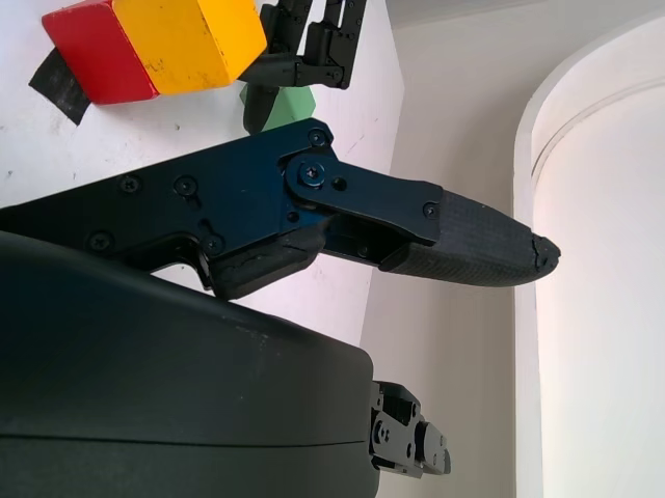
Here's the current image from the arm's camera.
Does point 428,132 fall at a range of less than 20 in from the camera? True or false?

False.

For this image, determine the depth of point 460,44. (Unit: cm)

Around 70.0 cm.

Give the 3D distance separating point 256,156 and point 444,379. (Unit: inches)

Around 17.6 in.

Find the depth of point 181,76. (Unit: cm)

Around 16.4 cm.

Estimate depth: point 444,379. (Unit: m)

Around 0.472 m.

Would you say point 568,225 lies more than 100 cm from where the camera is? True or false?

False.

